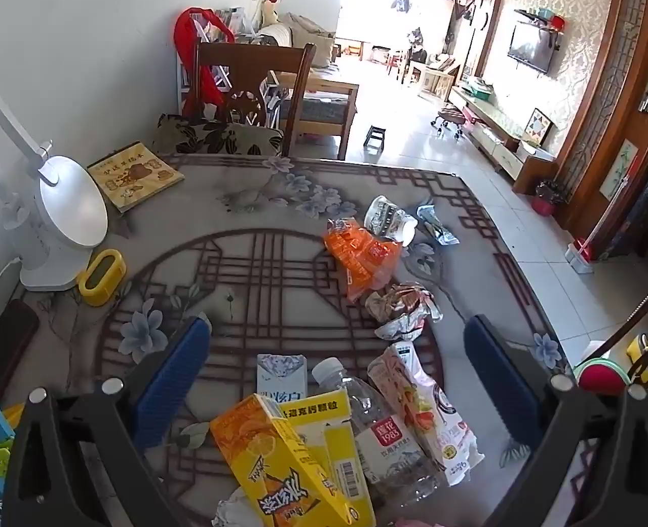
Straight-line distance, the orange wrapper located at (363, 256) to the glossy yellow cardboard carton located at (284, 469): 0.30 m.
Between the point at (445, 186) and the point at (423, 267), the distance is 0.29 m.
Of the orange wrapper located at (363, 256) and the glossy yellow cardboard carton located at (284, 469), the camera is closer to the glossy yellow cardboard carton.
As for the point at (416, 311) and the point at (445, 186), the farther away is the point at (445, 186).
Between the point at (300, 180) and the point at (423, 267), the one lying at greater depth is the point at (300, 180).
The nearer to the camera, of the point at (504, 89) and the point at (341, 381), is the point at (341, 381).
From the viewpoint of this photo, the point at (516, 468) is 0.26 m away.
